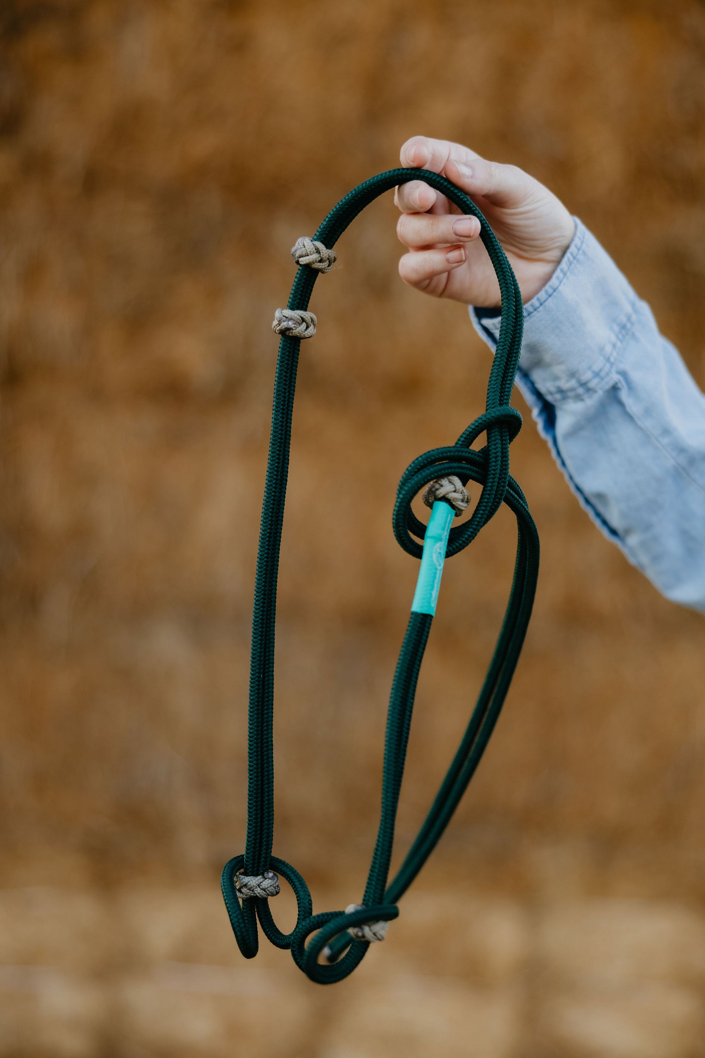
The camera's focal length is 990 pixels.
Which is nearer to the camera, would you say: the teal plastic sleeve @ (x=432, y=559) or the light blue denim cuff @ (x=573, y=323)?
teal plastic sleeve
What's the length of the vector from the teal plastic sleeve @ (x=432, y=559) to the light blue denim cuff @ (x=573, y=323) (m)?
0.240
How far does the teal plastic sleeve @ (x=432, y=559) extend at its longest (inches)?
2.3
